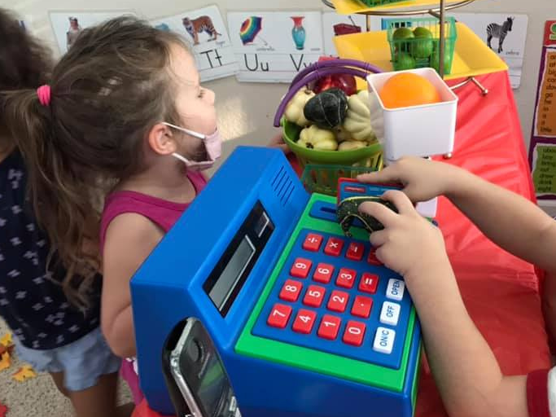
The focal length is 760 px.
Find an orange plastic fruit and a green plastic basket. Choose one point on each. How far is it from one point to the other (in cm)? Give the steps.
Orange plastic fruit: at (408, 91), depth ≈ 103.0 cm
Green plastic basket: at (330, 155), depth ≈ 108.8 cm
Offset across the image ≈ 13.3 cm
Depth offset = 108.8 - 103.0 = 5.8 cm
Straight-line distance = √(offset across the image² + depth offset²) = √(13.3² + 5.8²) = 14.5 cm
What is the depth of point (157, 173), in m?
1.14
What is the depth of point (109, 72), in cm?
105.8
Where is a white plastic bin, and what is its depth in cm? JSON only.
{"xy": [413, 120], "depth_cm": 101.2}
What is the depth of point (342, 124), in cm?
112.4
